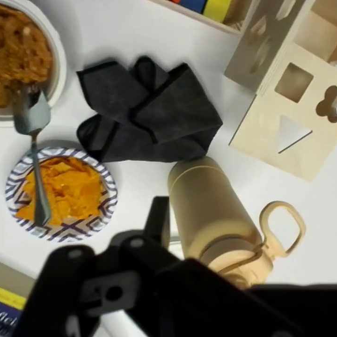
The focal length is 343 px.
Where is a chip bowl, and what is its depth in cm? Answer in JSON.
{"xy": [68, 192], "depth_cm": 51.0}
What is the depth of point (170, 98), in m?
0.471
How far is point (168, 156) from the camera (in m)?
0.501
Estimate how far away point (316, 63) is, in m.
0.381
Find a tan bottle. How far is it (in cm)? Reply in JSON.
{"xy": [212, 206], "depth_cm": 40.1}
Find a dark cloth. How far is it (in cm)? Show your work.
Pixel: (155, 112)
Edge pixels: (92, 109), (215, 108)
Size in pixels = √((215 − 92)² + (109 − 108)²) = 123 px
Physical size ≈ 17.1 cm
Distance = focal length × physical size / size in pixels = 343 × 17.1 / 123 = 47.7 cm
